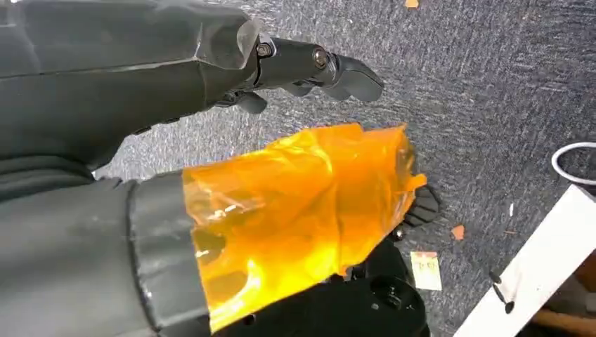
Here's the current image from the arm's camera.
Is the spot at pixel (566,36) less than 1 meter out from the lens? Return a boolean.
True
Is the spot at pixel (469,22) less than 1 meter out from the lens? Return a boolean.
True
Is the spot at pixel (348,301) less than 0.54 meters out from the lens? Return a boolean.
True
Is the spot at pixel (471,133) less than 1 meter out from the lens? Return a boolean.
True
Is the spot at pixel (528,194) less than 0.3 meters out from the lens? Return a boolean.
False
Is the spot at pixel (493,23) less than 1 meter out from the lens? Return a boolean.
True
